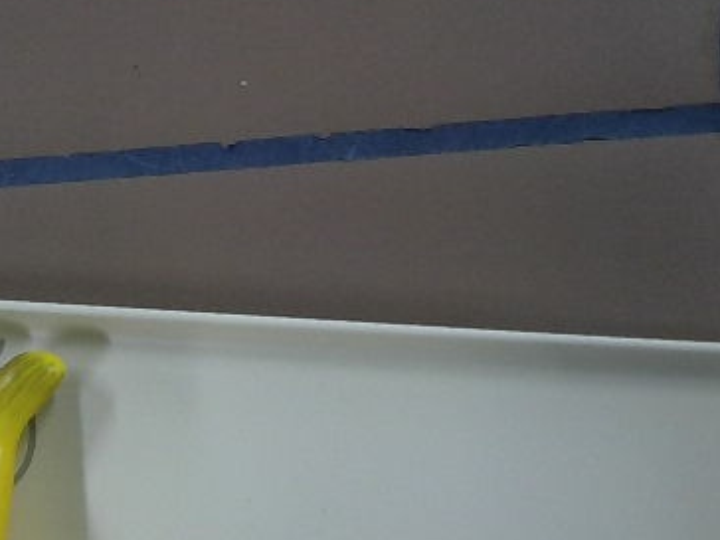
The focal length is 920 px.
Query: How far from the camera would you say the spot at pixel [301, 155] is? Use cm. Digits only.
Result: 30.3
Query: How far from the camera would you say the spot at pixel [34, 410] is? Use cm. Digits only.
Result: 27.6
Query: How far from the camera would you say the spot at pixel [143, 105] is? Use cm. Digits only.
Result: 30.6
Query: How far from the camera would you say the spot at pixel [133, 32] is? Use cm. Digits only.
Result: 31.0
